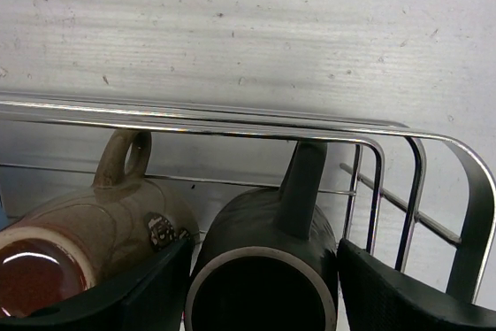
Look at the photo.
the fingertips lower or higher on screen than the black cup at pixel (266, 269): higher
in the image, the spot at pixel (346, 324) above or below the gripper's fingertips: below
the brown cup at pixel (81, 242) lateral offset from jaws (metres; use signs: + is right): -0.054
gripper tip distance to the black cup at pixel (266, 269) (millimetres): 28
